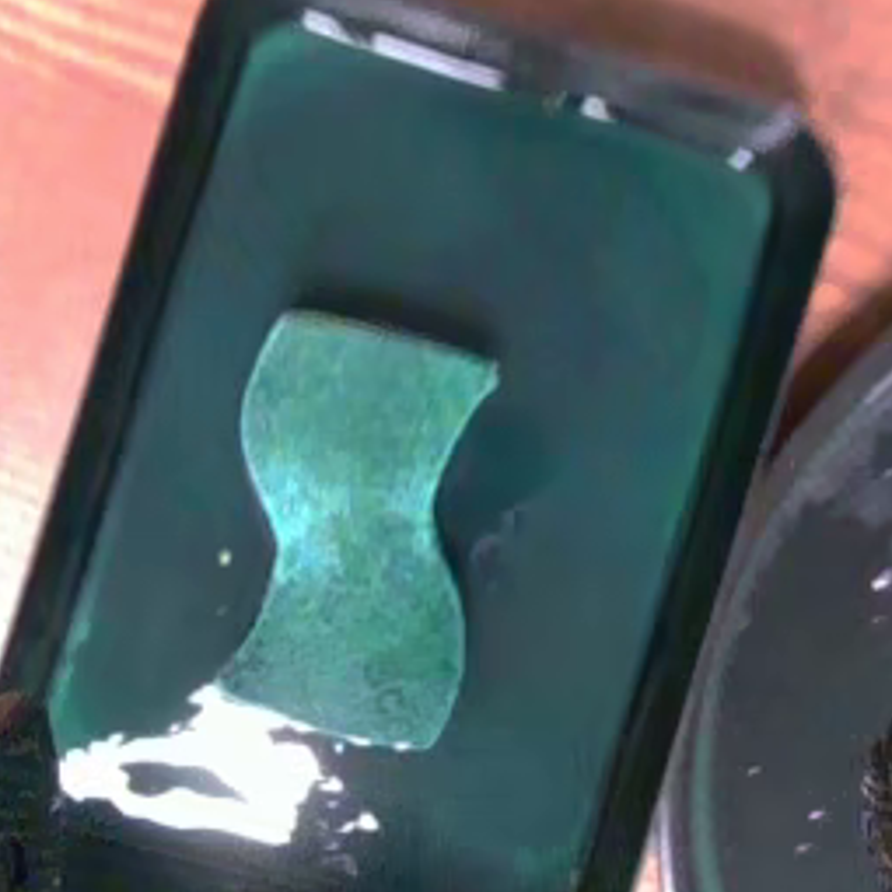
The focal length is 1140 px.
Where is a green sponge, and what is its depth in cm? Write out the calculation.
Pixel: (362, 397)
Edge pixels: (332, 732), (376, 329)
Size in pixels = sqrt((376 - 332)^2 + (732 - 329)^2) = 405 px
Physical size ≈ 11.9 cm
Depth = focal length * physical size / size in pixels = 1140 * 11.9 / 405 = 33.5 cm
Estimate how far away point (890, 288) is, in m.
0.364
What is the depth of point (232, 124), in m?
0.351
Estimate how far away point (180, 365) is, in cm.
35.1
